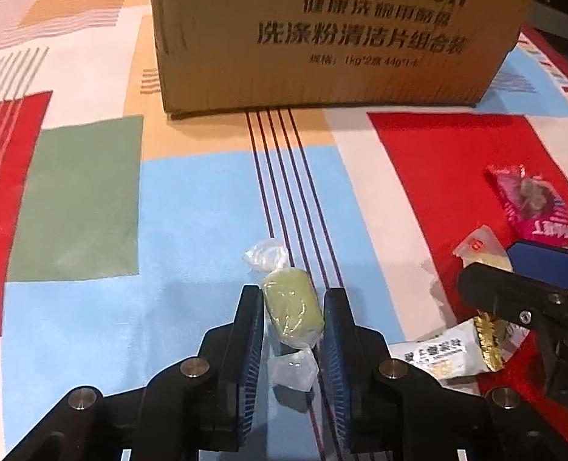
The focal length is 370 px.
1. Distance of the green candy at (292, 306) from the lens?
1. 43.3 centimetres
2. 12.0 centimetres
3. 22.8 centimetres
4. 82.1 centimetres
2
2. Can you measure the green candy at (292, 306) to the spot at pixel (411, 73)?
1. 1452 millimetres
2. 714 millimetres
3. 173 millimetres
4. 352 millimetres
3
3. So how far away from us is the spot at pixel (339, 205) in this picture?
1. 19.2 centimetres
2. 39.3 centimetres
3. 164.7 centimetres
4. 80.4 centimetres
1
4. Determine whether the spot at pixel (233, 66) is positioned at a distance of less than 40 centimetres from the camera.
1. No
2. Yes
2
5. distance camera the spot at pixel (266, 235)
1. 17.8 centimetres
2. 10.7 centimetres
1
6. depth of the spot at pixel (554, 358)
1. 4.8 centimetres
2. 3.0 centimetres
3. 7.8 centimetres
3
